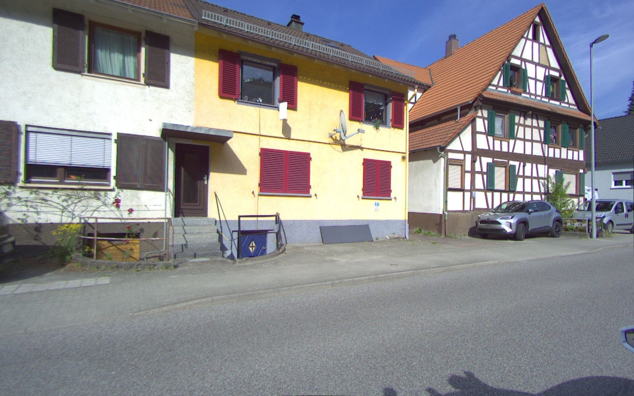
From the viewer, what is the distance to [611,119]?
2928 centimetres

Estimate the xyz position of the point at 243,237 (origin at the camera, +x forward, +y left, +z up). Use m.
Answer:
(9.59, 2.25, -1.06)

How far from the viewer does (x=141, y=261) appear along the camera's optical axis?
7930 mm

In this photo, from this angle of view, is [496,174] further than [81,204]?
Yes

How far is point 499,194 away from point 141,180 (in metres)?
15.3

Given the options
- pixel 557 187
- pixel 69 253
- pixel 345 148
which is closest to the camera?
pixel 69 253

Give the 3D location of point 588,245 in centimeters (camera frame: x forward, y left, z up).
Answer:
(1111, -921, -147)

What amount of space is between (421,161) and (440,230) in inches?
126

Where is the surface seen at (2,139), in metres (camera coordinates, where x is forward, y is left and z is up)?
(6.81, 6.64, 1.23)

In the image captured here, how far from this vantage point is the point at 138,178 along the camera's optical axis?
799 centimetres

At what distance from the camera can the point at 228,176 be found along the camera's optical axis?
9.14 m

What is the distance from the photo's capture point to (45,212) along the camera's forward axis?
7.23 meters

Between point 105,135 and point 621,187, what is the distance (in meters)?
34.0

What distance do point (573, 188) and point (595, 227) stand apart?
4403 mm

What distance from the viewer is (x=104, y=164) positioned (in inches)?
307

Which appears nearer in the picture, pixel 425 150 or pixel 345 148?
pixel 345 148

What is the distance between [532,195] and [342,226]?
1200cm

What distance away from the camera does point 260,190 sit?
9535 mm

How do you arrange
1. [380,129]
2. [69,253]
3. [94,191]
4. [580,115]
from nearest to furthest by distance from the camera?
1. [69,253]
2. [94,191]
3. [380,129]
4. [580,115]

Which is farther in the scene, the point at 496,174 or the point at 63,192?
the point at 496,174

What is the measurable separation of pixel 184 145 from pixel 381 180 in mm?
6604

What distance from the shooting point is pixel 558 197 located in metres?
16.3

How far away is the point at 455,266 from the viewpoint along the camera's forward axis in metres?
7.39
